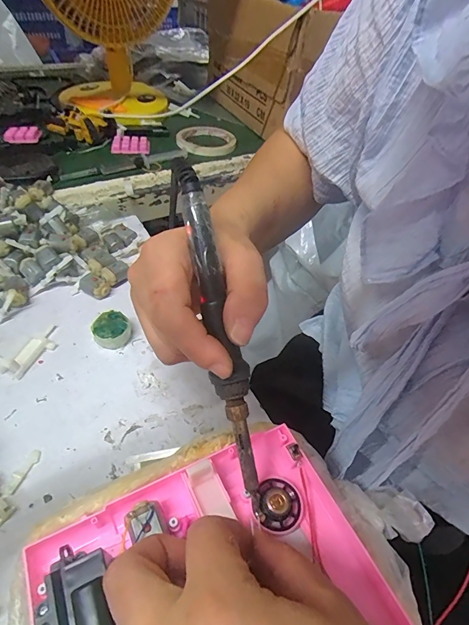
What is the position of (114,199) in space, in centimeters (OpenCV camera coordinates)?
(-15.6, -14.6, 46.5)

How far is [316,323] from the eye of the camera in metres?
0.433

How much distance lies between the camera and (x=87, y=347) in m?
0.314

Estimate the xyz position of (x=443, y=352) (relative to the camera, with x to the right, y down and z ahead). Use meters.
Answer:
(0.119, 0.023, 0.209)

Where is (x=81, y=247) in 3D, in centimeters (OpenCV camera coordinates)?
(-16.9, -7.1, 38.9)

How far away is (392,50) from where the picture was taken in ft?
0.693

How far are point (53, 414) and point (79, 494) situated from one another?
67 millimetres

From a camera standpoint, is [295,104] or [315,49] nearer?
[295,104]

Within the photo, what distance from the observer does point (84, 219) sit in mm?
438

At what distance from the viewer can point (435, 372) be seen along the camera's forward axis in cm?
21.3

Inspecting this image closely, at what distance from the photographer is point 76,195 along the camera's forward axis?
0.455 metres

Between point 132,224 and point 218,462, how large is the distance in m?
0.321

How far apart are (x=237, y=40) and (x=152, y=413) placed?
0.631 m

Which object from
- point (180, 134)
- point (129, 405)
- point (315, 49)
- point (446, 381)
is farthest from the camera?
point (180, 134)

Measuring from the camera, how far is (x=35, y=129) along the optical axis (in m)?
0.588

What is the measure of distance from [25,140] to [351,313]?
1.869 ft

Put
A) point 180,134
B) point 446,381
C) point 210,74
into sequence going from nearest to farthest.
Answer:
point 446,381 < point 180,134 < point 210,74

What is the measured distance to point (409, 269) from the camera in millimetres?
206

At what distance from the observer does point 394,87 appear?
0.216 meters

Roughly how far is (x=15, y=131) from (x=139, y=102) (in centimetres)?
22.9

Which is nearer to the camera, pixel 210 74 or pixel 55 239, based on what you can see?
pixel 55 239

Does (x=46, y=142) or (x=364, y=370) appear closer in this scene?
(x=364, y=370)

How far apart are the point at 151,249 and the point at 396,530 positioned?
0.226 metres
